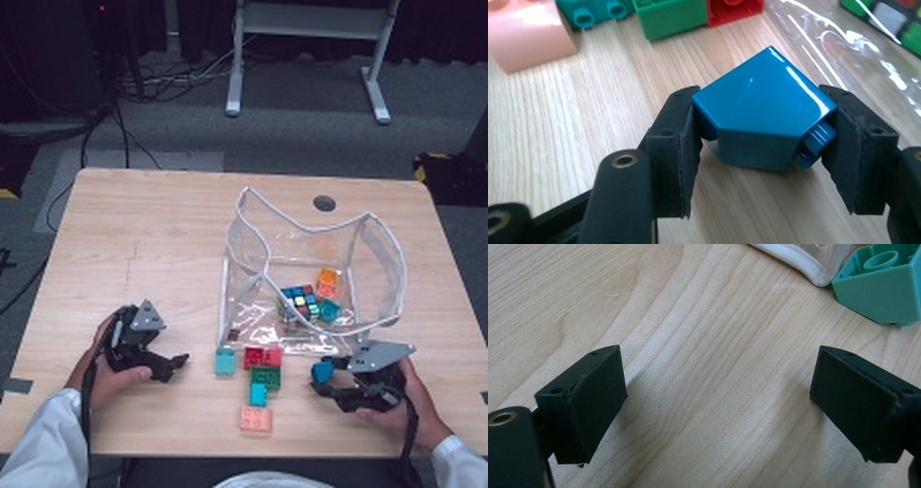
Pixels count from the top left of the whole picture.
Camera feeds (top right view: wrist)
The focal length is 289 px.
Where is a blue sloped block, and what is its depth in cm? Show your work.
Location: (762, 113)
Endpoints: (718, 155), (796, 67)
Size in pixels = √((796 − 718)² + (155 − 67)²) = 118 px
Real size ≈ 3.4 cm
Depth = focal length × real size ÷ size in pixels = 289 × 3.4 ÷ 118 = 8.3 cm
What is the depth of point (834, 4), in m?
0.161
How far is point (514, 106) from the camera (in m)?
0.123
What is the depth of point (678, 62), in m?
0.137
